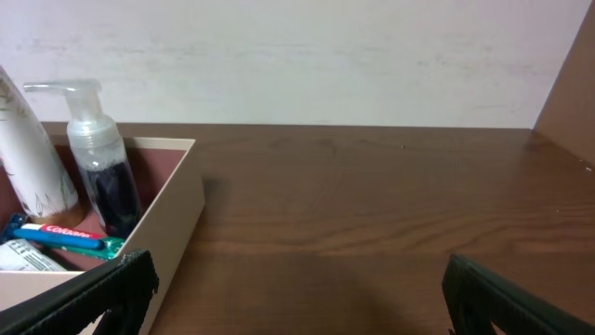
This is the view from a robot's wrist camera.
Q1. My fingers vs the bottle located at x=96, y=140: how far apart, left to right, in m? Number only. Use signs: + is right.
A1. -0.188

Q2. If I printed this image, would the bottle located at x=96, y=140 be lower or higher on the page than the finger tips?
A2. higher

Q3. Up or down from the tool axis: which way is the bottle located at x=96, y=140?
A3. down

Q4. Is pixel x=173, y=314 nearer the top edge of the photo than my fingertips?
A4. no

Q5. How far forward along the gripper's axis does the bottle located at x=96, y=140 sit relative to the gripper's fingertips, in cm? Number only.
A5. 19.3

